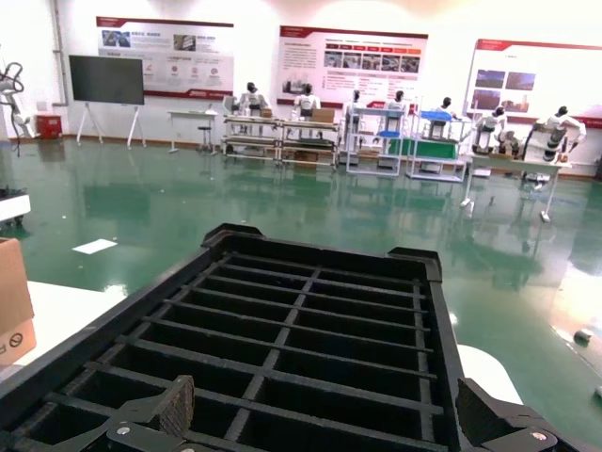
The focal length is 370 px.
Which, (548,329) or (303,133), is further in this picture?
(303,133)

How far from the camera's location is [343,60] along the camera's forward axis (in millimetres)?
5991

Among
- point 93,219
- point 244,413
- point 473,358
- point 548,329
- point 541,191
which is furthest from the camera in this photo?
point 541,191

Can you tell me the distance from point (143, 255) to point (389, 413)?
2.60 meters

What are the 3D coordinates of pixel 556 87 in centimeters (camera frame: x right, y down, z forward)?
(392.5, -218.9, 564.0)

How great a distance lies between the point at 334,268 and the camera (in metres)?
0.57

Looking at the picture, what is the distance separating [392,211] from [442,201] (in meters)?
1.02

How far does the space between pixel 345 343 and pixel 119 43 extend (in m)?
7.43

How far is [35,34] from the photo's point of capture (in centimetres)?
588.5

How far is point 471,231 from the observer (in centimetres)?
369.9

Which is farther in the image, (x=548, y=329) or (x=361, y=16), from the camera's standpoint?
(x=361, y=16)

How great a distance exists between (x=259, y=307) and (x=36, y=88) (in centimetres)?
750.0

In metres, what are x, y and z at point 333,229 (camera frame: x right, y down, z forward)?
(0.282, 0.007, 3.427)

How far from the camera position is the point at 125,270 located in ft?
7.77

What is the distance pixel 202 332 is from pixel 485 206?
16.109ft

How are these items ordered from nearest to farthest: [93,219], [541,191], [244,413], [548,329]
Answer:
[244,413], [548,329], [93,219], [541,191]

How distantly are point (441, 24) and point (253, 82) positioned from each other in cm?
311.5

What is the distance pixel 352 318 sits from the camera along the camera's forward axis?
434 millimetres

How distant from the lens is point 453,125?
225.84 inches

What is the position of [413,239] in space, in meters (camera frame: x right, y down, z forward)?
(0.994, 0.100, 3.320)

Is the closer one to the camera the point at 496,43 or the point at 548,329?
the point at 548,329

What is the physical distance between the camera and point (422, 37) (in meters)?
5.78

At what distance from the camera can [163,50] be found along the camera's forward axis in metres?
6.19
